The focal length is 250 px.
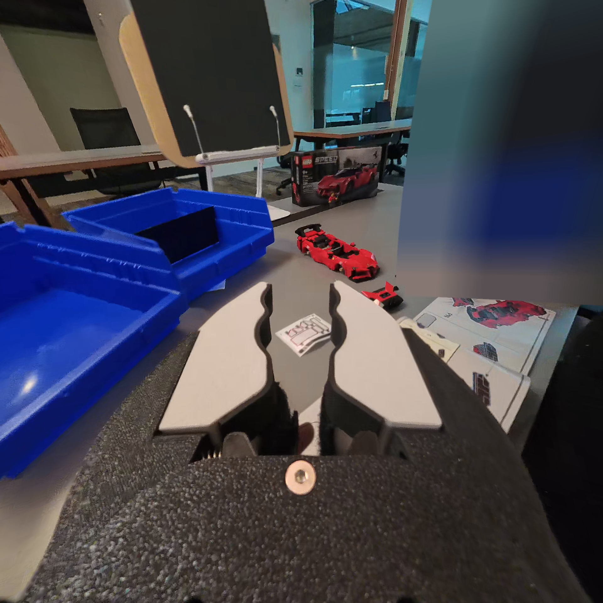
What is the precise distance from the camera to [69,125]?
159.33 inches

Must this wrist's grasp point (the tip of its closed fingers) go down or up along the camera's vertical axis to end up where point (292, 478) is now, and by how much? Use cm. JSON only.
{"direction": "down", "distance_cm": 4.4}

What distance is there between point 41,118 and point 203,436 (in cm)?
589.4

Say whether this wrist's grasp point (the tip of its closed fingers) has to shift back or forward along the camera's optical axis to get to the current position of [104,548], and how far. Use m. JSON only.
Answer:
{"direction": "back", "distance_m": 0.103}

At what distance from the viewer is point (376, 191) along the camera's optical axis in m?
0.823

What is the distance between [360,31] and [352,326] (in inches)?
269.67

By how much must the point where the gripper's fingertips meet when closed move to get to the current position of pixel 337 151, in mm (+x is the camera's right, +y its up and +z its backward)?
(101, 417, -573)

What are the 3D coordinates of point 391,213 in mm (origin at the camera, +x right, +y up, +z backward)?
(248, 241, -696)

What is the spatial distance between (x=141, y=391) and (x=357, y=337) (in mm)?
69

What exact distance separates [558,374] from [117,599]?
1.251 feet

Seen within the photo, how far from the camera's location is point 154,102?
0.471 metres

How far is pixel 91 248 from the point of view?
0.319 metres

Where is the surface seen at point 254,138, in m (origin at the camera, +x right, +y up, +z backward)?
(-0.112, 0.385, -0.597)

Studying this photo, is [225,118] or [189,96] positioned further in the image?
[225,118]

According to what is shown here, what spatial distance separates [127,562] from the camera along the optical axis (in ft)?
0.132

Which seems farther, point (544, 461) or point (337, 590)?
point (544, 461)

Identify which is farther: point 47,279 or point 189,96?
point 189,96

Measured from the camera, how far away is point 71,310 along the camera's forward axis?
1.182 feet

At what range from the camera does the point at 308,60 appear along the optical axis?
4.749 meters

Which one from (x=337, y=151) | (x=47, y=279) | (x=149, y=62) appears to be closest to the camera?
(x=47, y=279)

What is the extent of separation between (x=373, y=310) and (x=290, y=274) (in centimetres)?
35.0

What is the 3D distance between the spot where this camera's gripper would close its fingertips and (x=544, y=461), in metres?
0.237

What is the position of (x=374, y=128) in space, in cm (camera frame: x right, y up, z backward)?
(77.8, 183.2, -268.5)

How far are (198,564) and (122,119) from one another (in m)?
3.315

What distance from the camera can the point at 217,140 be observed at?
0.547 metres

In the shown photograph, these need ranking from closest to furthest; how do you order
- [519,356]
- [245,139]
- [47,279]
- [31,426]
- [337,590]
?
1. [337,590]
2. [31,426]
3. [519,356]
4. [47,279]
5. [245,139]

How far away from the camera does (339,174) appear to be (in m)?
0.752
